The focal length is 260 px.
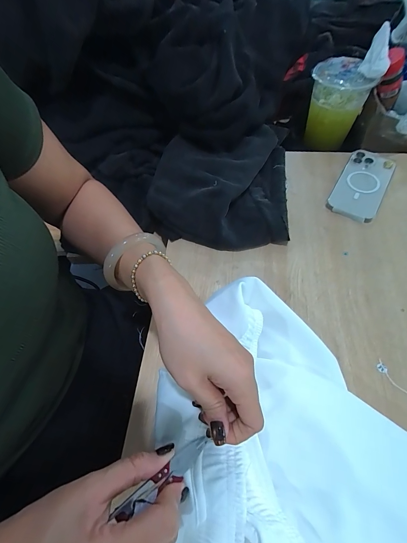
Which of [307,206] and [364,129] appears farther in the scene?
[364,129]

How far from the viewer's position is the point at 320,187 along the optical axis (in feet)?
1.563

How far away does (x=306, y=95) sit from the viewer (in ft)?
1.964

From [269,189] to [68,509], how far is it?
0.469 meters

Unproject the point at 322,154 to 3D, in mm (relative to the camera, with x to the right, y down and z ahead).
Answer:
(238, -234, 522)

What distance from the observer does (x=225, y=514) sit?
0.676 ft

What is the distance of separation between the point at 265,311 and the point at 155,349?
0.154 meters

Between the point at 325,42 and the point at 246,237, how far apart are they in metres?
0.530

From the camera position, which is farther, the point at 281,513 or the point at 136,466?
the point at 281,513

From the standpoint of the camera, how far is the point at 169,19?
1.363ft

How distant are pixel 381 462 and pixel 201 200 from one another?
378 mm

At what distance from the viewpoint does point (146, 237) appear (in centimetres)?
26.8

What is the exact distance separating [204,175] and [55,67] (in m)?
0.265

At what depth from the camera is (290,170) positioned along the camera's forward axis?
0.498 m

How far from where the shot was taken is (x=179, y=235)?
0.431m

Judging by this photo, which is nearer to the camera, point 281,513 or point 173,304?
point 173,304

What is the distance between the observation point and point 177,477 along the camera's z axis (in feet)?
0.664

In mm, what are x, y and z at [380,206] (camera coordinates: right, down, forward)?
(296, -109, 437)

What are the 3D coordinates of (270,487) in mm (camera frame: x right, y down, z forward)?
(63, 201, 242)

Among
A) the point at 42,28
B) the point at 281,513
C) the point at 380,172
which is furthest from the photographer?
the point at 380,172

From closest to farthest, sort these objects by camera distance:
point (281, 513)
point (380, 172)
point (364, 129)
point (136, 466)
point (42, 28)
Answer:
1. point (136, 466)
2. point (281, 513)
3. point (42, 28)
4. point (380, 172)
5. point (364, 129)

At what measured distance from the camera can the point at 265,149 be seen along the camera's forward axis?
1.539ft

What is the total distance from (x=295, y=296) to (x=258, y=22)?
0.475m
